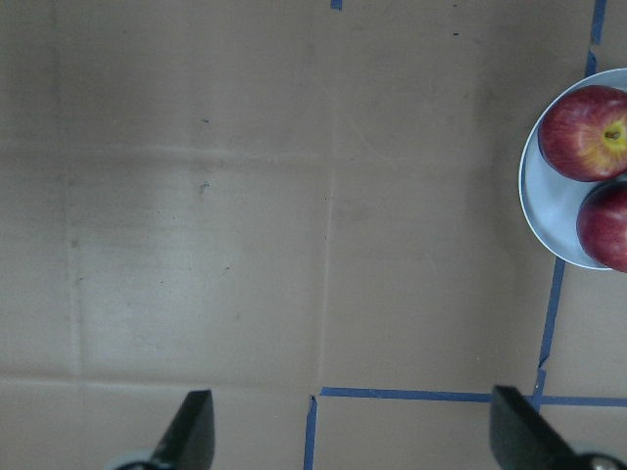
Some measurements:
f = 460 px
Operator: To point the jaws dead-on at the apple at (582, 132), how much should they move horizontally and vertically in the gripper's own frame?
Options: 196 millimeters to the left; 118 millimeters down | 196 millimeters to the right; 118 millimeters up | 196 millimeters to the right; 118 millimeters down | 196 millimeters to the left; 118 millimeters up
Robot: 196 millimeters to the right; 118 millimeters up
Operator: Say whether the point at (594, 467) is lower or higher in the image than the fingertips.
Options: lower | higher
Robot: lower
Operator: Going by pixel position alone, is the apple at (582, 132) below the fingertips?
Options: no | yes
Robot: no
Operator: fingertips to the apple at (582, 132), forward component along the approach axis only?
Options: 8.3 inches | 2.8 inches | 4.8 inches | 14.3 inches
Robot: 8.3 inches
